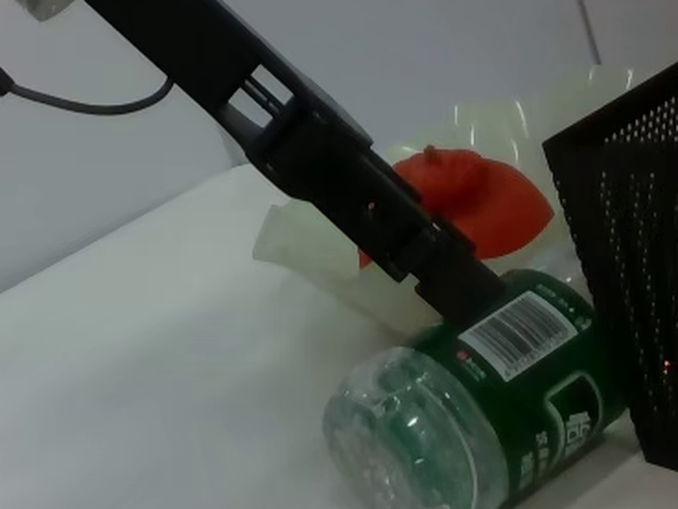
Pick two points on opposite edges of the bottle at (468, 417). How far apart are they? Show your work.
Actual size ≈ 9.9 cm
Opposite edges: (353, 489), (601, 336)
Size in the image = √((601 − 353)² + (489 − 336)²) = 291 px
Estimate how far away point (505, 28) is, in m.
0.65
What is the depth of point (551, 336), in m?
0.33
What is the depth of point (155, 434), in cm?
51.8
